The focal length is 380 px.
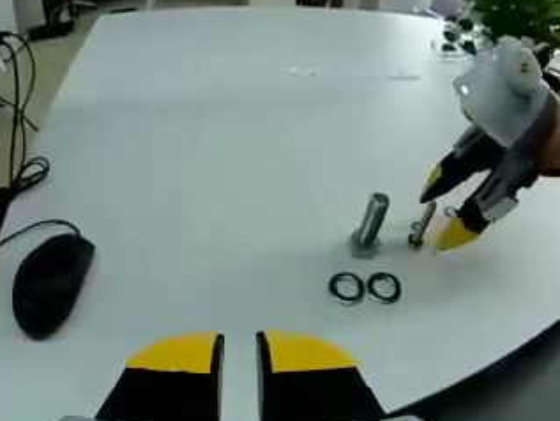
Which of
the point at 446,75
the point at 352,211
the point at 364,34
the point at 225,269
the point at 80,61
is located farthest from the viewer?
the point at 364,34

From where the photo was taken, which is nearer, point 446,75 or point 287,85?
point 287,85

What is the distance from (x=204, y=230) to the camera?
382 mm

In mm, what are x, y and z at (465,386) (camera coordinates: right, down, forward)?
(171, 162, 284)

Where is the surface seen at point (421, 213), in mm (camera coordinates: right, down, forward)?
(171, 6, 433)

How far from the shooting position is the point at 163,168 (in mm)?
448

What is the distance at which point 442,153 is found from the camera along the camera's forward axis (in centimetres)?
53.7

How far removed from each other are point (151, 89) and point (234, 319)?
18.14 inches

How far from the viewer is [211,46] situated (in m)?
0.78

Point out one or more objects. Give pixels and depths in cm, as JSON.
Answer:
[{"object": "stud", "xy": [370, 221], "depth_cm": 35.3}, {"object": "black mouse", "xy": [53, 282], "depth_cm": 27.4}, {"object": "table", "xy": [177, 142], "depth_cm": 49.3}, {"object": "green plant", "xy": [516, 6], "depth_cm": 77.6}]

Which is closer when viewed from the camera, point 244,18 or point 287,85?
point 287,85

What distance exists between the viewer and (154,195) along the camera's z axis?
0.41m

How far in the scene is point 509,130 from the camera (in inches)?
9.79

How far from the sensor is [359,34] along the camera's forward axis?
37.79 inches

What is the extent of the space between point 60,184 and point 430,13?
3560 mm

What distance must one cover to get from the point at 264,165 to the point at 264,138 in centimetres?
6.3

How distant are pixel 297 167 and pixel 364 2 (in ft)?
11.06

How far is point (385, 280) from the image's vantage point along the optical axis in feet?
1.17
